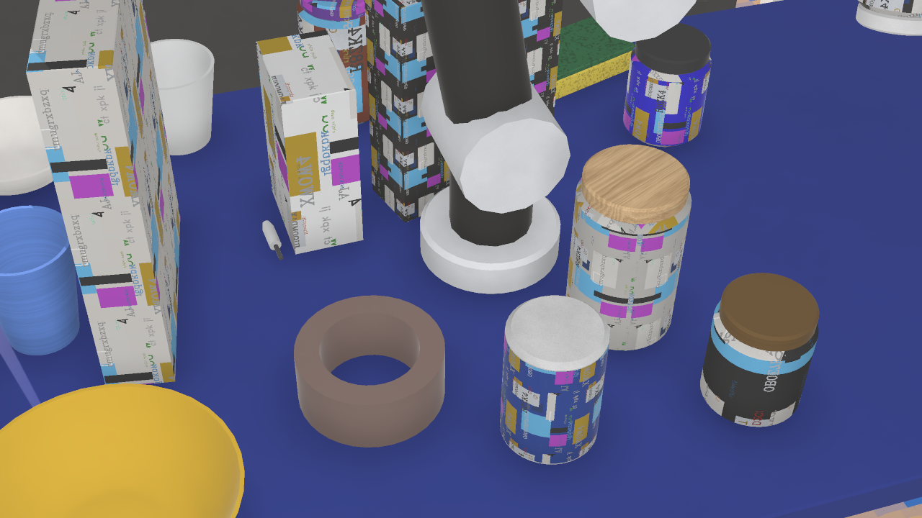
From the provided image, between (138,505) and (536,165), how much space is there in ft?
1.291

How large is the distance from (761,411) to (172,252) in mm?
489

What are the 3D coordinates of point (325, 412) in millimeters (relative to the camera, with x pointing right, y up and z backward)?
(-100, -113, -962)

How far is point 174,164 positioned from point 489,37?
40.6 cm

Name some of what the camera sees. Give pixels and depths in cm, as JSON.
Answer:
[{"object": "can", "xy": [552, 378], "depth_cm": 89.8}]

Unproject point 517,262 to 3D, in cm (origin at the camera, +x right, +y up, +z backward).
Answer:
(4.7, -0.3, -107.9)

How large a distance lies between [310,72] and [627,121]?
34.8 centimetres

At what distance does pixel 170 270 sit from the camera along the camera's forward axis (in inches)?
41.36

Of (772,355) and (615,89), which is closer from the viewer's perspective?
(772,355)

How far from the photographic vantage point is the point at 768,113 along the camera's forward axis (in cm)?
129.5

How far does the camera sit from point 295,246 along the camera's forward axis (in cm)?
112.5

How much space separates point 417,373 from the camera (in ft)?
3.172

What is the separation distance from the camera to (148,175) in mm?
961

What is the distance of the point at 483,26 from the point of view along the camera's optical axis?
939 millimetres

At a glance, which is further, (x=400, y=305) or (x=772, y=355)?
(x=400, y=305)

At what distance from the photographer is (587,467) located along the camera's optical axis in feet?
3.165

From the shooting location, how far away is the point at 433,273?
3.663 ft
